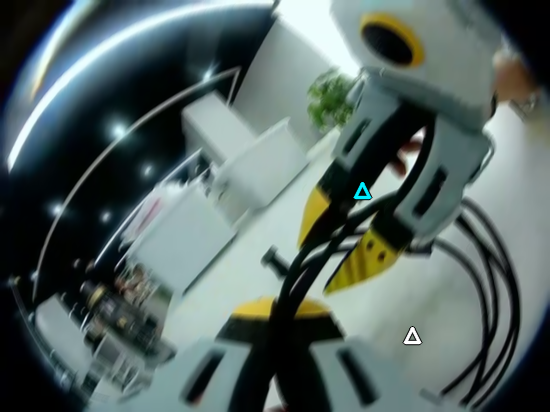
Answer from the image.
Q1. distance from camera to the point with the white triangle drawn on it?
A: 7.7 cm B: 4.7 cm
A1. A: 7.7 cm

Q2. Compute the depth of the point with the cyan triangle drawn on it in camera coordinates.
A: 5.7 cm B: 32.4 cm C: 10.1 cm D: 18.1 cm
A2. C: 10.1 cm

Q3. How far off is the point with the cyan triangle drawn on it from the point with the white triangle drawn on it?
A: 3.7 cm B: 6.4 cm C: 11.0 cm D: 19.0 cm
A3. C: 11.0 cm

